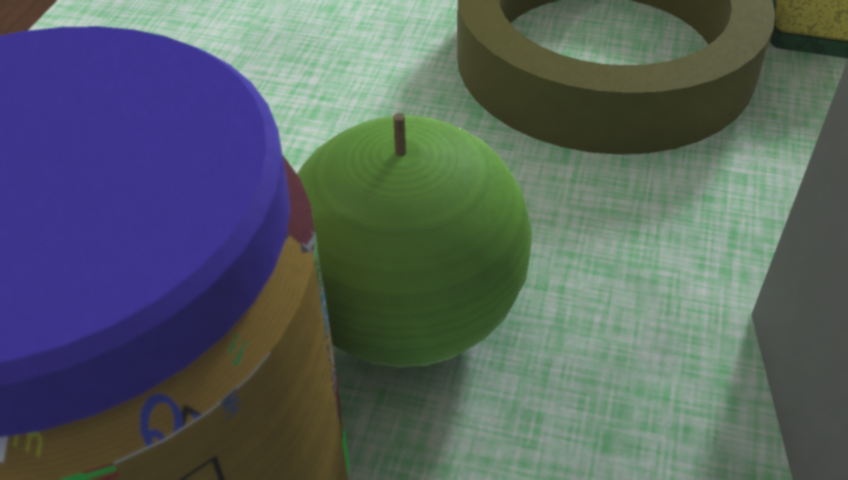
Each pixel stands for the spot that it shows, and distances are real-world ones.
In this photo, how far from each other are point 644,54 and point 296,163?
5.07 inches

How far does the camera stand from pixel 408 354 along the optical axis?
0.21 m

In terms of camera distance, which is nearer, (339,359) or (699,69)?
(339,359)

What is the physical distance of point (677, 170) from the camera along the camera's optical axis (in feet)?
0.93

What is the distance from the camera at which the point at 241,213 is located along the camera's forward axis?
5.21 inches

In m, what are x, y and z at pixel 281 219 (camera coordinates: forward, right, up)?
(0.143, -0.022, 0.003)

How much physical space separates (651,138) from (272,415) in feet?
0.58

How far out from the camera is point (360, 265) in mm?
198

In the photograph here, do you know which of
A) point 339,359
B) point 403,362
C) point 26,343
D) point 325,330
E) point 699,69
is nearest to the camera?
point 26,343

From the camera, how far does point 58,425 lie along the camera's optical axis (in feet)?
0.41

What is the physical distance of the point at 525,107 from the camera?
0.29m

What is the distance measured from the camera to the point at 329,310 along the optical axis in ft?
0.68

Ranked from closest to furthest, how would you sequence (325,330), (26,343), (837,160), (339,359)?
(26,343), (325,330), (837,160), (339,359)

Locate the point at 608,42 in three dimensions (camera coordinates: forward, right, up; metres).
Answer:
(0.330, 0.066, 0.070)

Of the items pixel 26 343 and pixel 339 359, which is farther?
pixel 339 359

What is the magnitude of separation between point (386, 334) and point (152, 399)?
0.263 ft

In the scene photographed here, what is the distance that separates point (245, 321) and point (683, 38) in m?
0.24

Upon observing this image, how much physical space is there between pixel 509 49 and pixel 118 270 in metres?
0.19

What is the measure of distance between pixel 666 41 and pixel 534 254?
0.12 metres

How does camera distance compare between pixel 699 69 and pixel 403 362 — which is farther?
pixel 699 69

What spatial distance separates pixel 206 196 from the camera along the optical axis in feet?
0.44

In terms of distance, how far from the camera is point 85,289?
0.403 feet

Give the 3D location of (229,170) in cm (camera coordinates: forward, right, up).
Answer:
(13.9, -2.9, 1.0)
